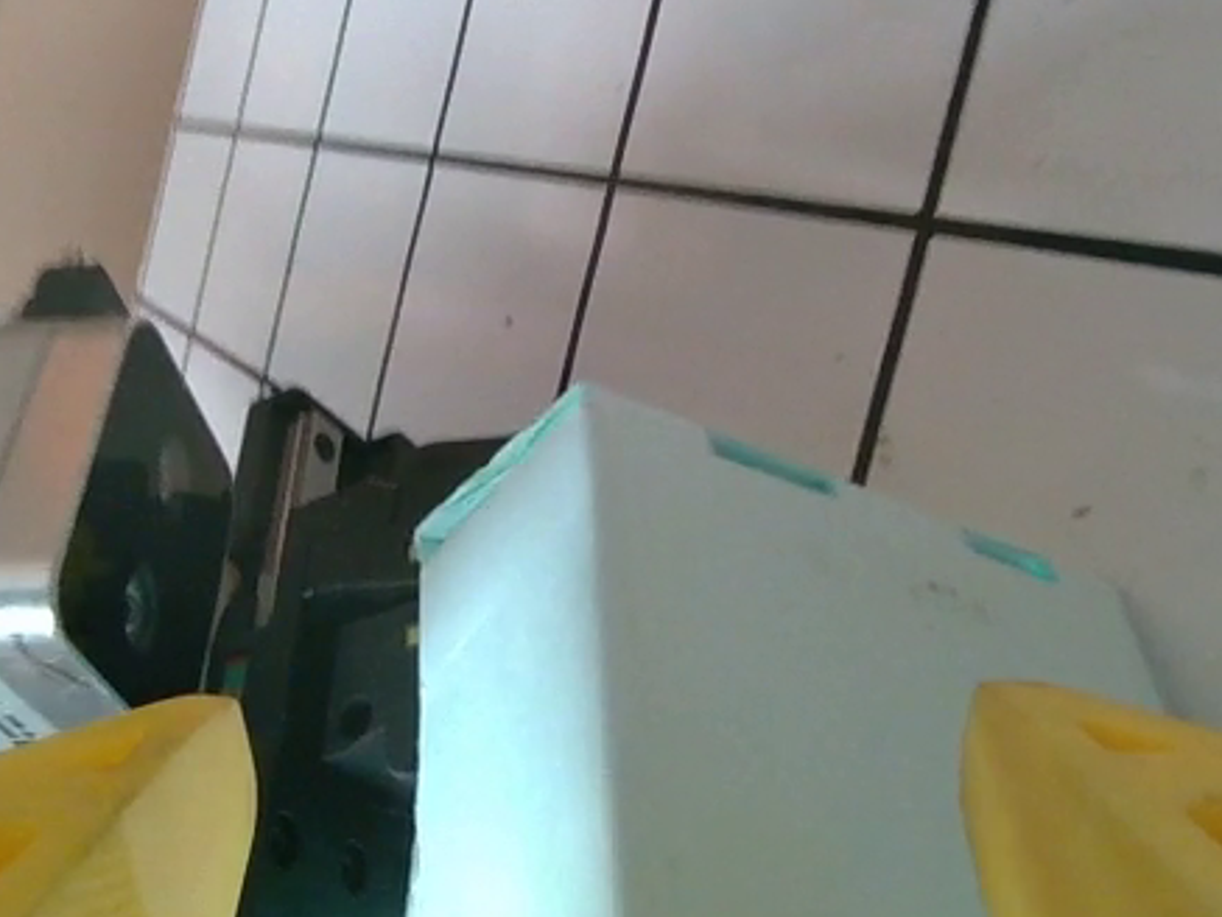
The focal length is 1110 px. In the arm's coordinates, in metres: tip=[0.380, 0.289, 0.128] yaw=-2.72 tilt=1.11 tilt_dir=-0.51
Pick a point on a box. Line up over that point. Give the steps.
Box: pixel (748, 722)
Where the gripper would land: (702, 746)
Gap right in the image ≈ -0.003 m
Gap up in the image ≈ 0.003 m
Image right, in the arm's axes = (cos(yaw), sin(yaw)) = (cos(-2.72), sin(-2.72)) = (-0.912, -0.409)
Image up, in the arm's axes = (-sin(yaw), cos(yaw)) = (0.409, -0.912)
Move = gap right × image right + gap up × image up = -0.003 × (-0.912, -0.409) + 0.003 × (0.409, -0.912) = (0.004, -0.002) m
Target = tip + move = (0.380, 0.289) + (0.004, -0.002) = (0.384, 0.287) m
Distance to move = √(0.004² + (-0.002)²) = 0.004 m
Lined up already (within 0.02 m)? 0.004 < 0.02, so yes
